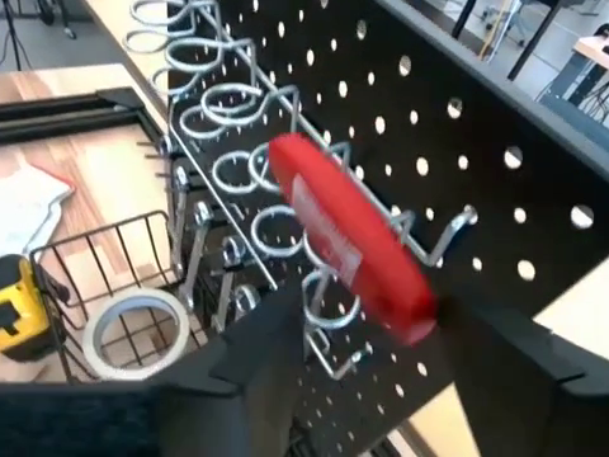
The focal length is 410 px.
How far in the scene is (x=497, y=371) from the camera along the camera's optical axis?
0.236ft

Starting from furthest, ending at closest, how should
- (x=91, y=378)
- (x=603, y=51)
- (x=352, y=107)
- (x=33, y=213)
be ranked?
(x=603, y=51) → (x=33, y=213) → (x=91, y=378) → (x=352, y=107)

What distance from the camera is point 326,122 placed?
0.186 metres

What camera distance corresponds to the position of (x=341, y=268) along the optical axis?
114 mm

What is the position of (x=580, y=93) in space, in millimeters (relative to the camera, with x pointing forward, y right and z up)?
(1823, 1293, 634)

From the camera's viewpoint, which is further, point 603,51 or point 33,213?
point 603,51

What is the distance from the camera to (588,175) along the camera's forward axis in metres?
0.106

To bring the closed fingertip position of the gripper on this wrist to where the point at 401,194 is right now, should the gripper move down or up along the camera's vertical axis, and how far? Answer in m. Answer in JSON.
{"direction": "up", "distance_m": 0.033}

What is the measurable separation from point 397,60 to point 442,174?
0.044 metres

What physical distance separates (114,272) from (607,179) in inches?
21.02

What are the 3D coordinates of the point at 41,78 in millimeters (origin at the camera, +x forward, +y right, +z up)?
(727, -444, 254)

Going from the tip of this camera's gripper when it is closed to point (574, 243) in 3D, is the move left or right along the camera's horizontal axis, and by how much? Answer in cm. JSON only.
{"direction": "right", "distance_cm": 6.0}

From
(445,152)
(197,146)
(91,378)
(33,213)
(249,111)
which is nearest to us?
(445,152)

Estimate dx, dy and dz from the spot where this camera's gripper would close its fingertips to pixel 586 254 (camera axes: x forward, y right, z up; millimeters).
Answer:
(4, 62, 12)

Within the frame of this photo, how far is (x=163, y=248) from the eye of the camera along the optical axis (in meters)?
0.569

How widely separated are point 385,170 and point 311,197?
0.194 ft

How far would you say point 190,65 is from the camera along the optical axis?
253 millimetres

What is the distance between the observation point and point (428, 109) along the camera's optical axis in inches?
5.55

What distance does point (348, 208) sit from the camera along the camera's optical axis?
11.1 cm

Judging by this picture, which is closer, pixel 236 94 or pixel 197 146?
pixel 236 94

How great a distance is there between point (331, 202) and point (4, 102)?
0.731 meters

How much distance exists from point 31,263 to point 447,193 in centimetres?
39.0

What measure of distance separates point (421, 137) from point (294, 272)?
0.121m

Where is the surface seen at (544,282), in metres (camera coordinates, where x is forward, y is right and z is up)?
(0.124, 0.076, -0.017)

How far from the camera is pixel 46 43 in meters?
2.142

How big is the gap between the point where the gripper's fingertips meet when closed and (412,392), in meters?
0.117

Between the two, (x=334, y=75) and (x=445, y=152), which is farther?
(x=334, y=75)
